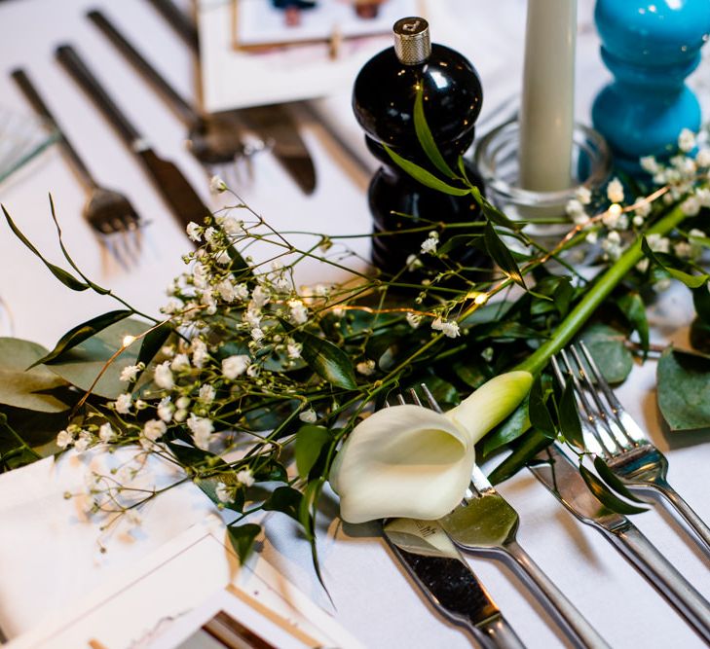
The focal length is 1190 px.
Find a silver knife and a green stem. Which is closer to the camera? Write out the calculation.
Silver knife: at (138, 144), depth ≈ 69.7 cm
Green stem: at (597, 297), depth ≈ 53.9 cm
Comparison: 53.9 < 69.7
Answer: green stem
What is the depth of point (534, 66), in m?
0.57
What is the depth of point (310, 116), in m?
0.71
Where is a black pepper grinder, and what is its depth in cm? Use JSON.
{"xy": [399, 135], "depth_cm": 51.6}
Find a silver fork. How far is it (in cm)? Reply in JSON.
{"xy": [99, 198], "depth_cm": 65.8}
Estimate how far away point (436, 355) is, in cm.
52.1
